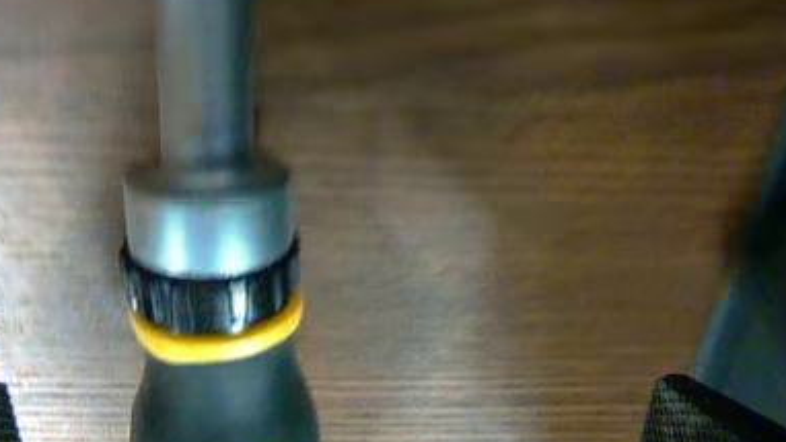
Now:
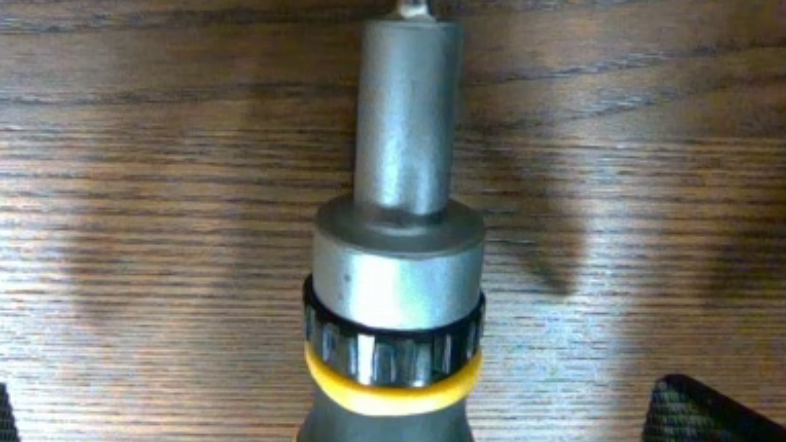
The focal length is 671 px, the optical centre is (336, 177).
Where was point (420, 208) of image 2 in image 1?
[221, 153]
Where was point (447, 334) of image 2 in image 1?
[247, 280]
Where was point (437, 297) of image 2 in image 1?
[232, 243]
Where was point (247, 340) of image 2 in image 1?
[98, 300]
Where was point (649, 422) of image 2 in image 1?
on the gripper
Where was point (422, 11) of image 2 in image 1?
out of view
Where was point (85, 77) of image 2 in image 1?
out of view
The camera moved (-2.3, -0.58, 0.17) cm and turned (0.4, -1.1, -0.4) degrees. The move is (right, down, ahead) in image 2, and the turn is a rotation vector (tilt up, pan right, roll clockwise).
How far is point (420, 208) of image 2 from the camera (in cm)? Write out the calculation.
Match in image 1: (221, 153)
Lens distortion: small
Corrected for the turn = (221, 153) rotated by (-0.4, 1.1, 0.4) degrees = (234, 157)
Parallax in x = 234 - 420 = -186 px
Pixels from centre = 234 - 336 = -102 px
Depth = (focal length × move right - pixels from centre × move ahead) / parallax = (671 × (-2.3) - (-102) × 0.17) / (-186) = (-1543.3 - (-17.34)) / (-186) = -1525.96 / (-186) = 8.2 cm
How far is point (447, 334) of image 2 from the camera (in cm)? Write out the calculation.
Match in image 1: (247, 280)
Lens distortion: small
Corrected for the turn = (247, 280) rotated by (-0.4, 1.1, 0.4) degrees = (259, 284)
Parallax in x = 259 - 447 = -188 px
Pixels from centre = 259 - 336 = -77 px
Depth = (focal length × move right - pixels from centre × move ahead) / parallax = (671 × (-2.3) - (-77) × 0.17) / (-188) = (-1543.3 - (-13.09)) / (-188) = -1530.21 / (-188) = 8.1 cm
